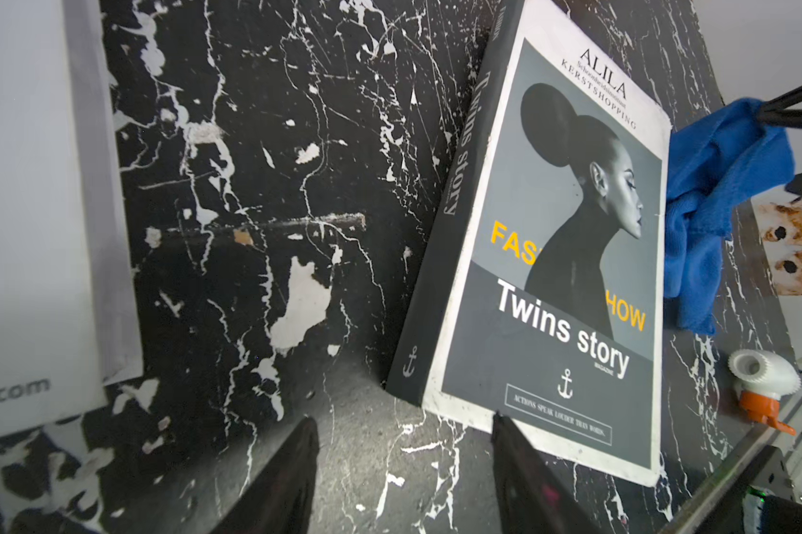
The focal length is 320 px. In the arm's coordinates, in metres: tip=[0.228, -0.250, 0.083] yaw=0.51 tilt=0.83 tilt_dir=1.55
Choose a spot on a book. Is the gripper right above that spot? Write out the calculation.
Book: at (555, 270)
Where the gripper would land: (338, 394)
Error right in the image ≈ 0.107 m
Error up in the image ≈ 0.060 m
Image right, in the arm's axes = (cos(yaw), sin(yaw)) = (cos(0.51), sin(0.51)) = (0.873, 0.488)
Image up, in the arm's axes = (-sin(yaw), cos(yaw)) = (-0.488, 0.873)
Move = error right × image right + error up × image up = 0.107 × (0.873, 0.488) + 0.060 × (-0.488, 0.873) = (0.064, 0.105) m
Goal = tip + move = (0.228, -0.250) + (0.064, 0.105) = (0.292, -0.145) m
Distance to move = √(0.064² + 0.105²) = 0.123 m
Lined up (within 0.02 m)? 0.123 ≥ 0.02, so no
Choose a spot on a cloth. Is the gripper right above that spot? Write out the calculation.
Cloth: at (714, 186)
Where the gripper would land: (338, 394)
Error right in the image ≈ 0.337 m
Error up in the image ≈ 0.153 m
Image right, in the arm's axes = (cos(yaw), sin(yaw)) = (cos(0.51), sin(0.51)) = (0.873, 0.488)
Image up, in the arm's axes = (-sin(yaw), cos(yaw)) = (-0.488, 0.873)
Move = error right × image right + error up × image up = 0.337 × (0.873, 0.488) + 0.153 × (-0.488, 0.873) = (0.220, 0.298) m
Goal = tip + move = (0.228, -0.250) + (0.220, 0.298) = (0.448, 0.048) m
Distance to move = √(0.220² + 0.298²) = 0.370 m
Lined up (within 0.02 m)? 0.370 ≥ 0.02, so no
